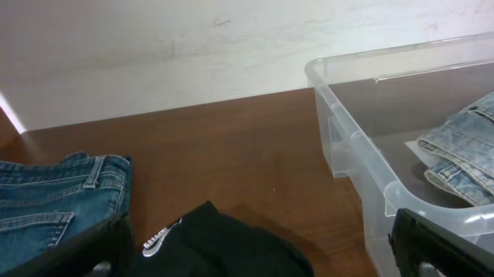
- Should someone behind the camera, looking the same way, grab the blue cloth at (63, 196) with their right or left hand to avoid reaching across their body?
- left
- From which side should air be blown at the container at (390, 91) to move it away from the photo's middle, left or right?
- left
